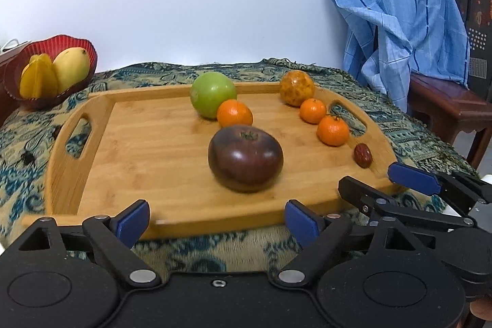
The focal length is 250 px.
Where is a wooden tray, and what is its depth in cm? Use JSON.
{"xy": [94, 185], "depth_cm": 22.2}
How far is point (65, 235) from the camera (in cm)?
8.4
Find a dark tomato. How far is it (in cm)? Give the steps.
Position in the image: (246, 158)
Opposite edges: (208, 158), (283, 158)
Size in the image = 283 - 208 = 75 px
Real size ≈ 6.5 cm
Distance = focal length * real size / size in the image = 250 * 6.5 / 75 = 21.7 cm
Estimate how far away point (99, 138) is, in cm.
28.7
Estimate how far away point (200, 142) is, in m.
0.288
